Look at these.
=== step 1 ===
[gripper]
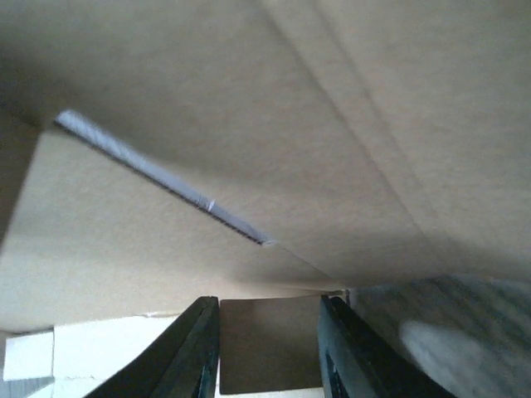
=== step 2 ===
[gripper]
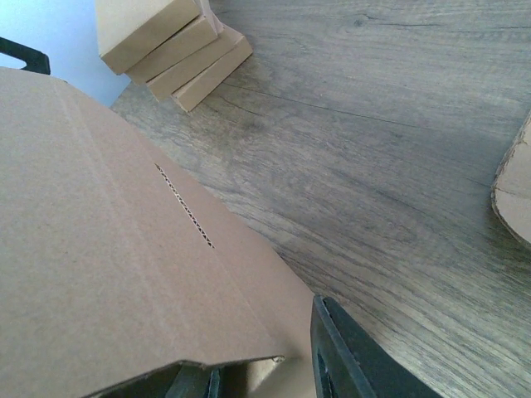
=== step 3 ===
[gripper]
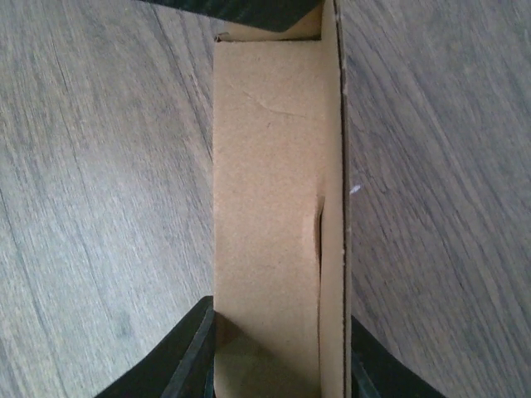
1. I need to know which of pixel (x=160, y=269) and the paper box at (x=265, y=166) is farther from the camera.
Pixel (x=160, y=269).
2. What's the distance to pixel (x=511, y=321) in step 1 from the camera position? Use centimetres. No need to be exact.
Approx. 8 cm.
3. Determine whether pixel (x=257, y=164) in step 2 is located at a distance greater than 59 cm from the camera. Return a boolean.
False
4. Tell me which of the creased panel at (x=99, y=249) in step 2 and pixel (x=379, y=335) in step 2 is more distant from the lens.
Pixel (x=379, y=335) in step 2.
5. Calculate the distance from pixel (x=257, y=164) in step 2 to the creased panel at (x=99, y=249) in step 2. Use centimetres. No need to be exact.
Approx. 32 cm.
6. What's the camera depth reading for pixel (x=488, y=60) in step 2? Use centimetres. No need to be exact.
Approx. 31 cm.
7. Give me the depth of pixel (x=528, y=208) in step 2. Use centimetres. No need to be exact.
Approx. 23 cm.
